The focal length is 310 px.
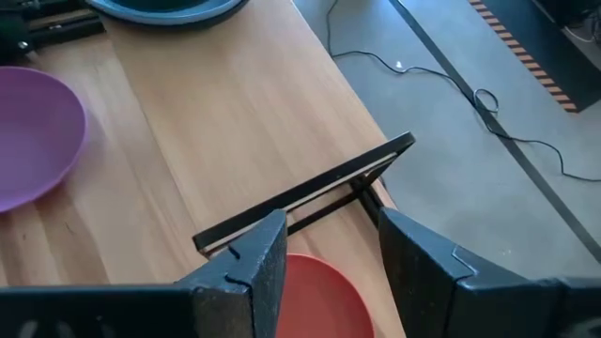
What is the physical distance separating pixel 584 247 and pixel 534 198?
312 millimetres

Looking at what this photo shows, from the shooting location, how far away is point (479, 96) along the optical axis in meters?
1.732

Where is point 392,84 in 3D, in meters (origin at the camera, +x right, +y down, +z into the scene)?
(0.475, -0.463, 1.667)

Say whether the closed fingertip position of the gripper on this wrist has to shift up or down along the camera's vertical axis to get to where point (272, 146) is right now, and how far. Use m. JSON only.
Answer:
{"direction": "up", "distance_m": 0.039}

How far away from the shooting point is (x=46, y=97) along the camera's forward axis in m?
0.397

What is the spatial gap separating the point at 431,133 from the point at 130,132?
4.842 ft

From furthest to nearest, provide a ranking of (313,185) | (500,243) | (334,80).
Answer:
(500,243)
(334,80)
(313,185)

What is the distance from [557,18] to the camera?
207.1 centimetres

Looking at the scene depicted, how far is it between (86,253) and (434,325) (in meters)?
0.405

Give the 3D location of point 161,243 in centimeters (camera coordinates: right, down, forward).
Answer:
(-17.5, 9.0, 36.9)

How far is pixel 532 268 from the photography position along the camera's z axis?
138.8cm

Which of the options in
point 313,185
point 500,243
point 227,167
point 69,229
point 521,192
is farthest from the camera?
point 521,192

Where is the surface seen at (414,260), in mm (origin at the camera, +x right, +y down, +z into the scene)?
(28, 23, 78)

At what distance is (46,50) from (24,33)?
2.8 cm

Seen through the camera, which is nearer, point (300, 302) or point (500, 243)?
point (300, 302)

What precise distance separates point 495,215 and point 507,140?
1.520 feet

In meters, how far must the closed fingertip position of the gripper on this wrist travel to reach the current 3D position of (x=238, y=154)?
0.179

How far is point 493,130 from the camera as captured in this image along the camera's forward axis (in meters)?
1.657

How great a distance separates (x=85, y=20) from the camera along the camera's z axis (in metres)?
0.454

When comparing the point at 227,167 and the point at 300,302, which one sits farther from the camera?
the point at 300,302

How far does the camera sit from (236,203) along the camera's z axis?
0.834 feet

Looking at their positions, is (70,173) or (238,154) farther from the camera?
(70,173)

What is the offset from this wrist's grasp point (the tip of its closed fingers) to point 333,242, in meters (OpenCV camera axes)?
(0.026, 0.079, 0.297)

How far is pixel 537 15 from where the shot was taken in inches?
82.06

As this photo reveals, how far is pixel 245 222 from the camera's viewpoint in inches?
8.59

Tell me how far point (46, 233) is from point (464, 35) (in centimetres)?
222.1

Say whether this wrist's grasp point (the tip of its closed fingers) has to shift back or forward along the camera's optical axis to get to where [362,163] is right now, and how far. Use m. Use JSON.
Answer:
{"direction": "forward", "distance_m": 0.146}
